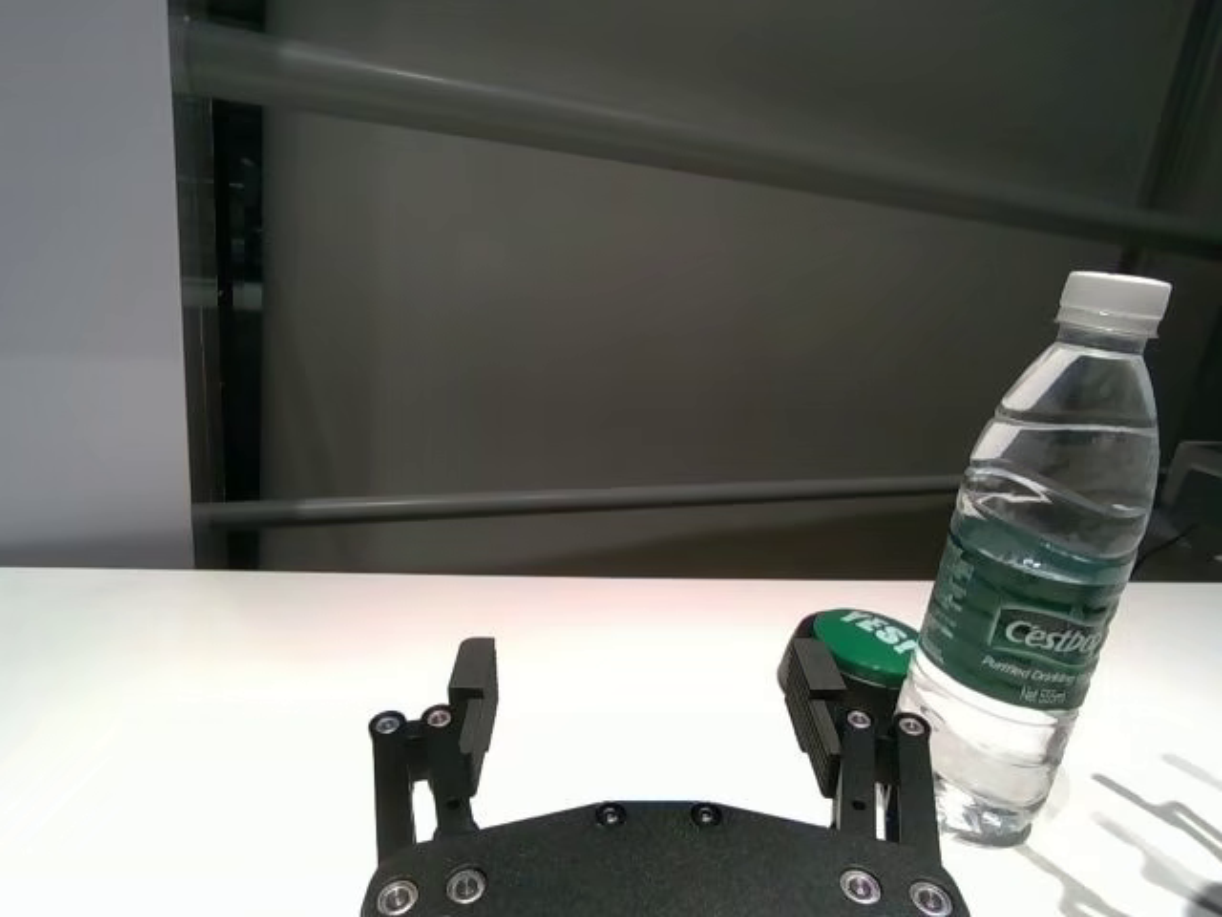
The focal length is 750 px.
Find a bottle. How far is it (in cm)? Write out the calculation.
Position in the image: (1054, 501)
Endpoints: (946, 827), (1129, 278)
Span in the image = √((1129 - 946)² + (827 - 278)²) = 579 px
True span ≈ 21.4 cm
Depth = focal length × true span / span in the image = 750 × 21.4 / 579 = 27.7 cm
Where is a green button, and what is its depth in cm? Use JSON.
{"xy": [871, 648], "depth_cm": 35.7}
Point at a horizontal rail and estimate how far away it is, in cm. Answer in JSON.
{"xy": [235, 65], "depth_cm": 47.5}
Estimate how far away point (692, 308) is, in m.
0.89
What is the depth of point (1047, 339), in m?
1.11
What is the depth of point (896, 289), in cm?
98.2
